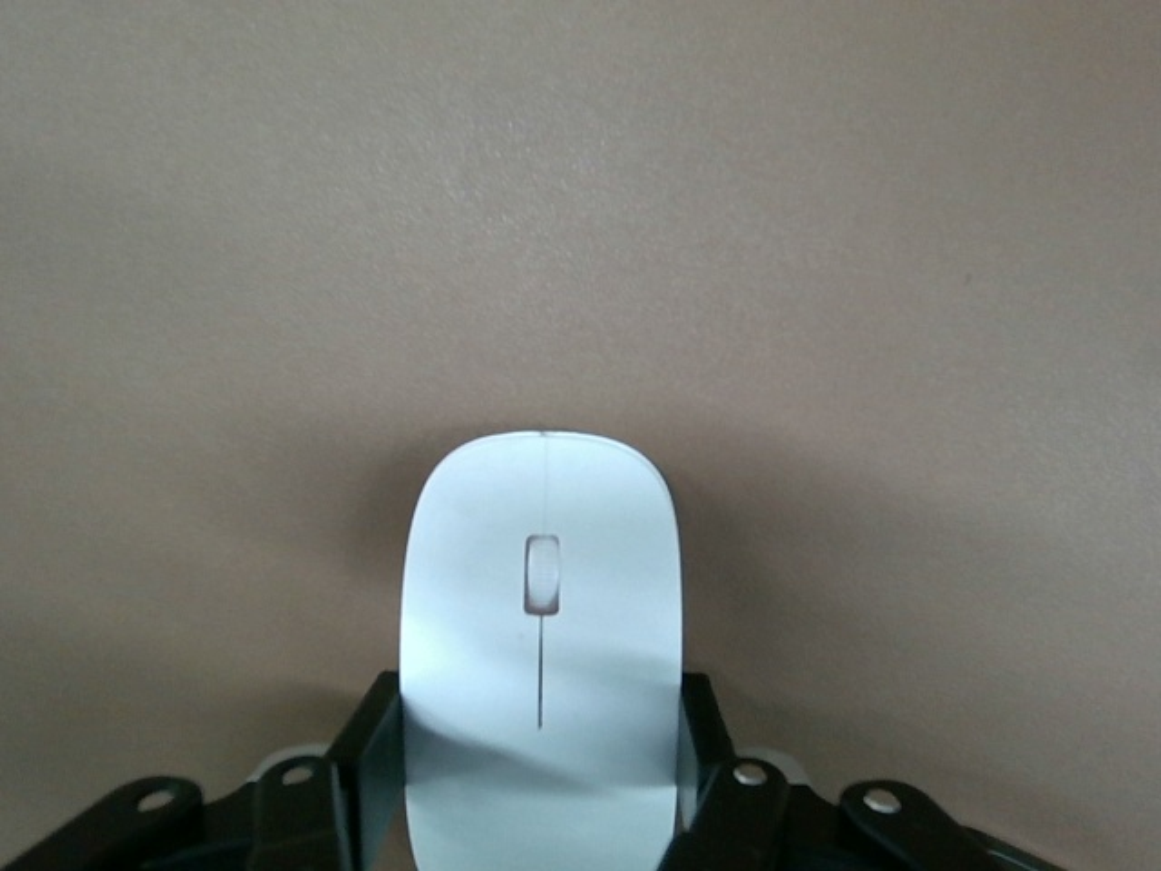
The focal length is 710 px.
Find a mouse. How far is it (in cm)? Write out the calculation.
Position in the image: (541, 603)
Edge pixels: (400, 650), (681, 650)
Apparent size = 681 - 400 = 281 px
Actual size: about 5.8 cm
Depth = focal length * actual size / apparent size = 710 * 5.8 / 281 = 14.7 cm
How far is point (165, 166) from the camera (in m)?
0.15
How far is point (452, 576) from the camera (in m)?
0.14
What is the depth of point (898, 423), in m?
0.16
